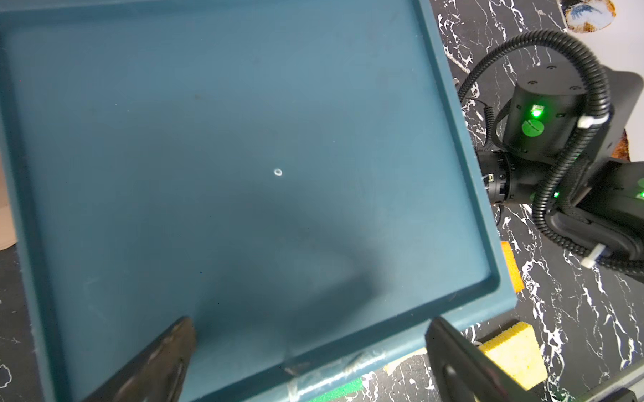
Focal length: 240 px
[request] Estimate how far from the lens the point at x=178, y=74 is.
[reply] 10.4 cm
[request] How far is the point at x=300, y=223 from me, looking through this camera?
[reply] 10.9 cm
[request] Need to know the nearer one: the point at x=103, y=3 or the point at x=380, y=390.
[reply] the point at x=103, y=3
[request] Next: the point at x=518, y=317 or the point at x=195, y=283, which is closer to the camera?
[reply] the point at x=195, y=283
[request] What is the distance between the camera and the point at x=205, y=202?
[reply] 10.2 cm
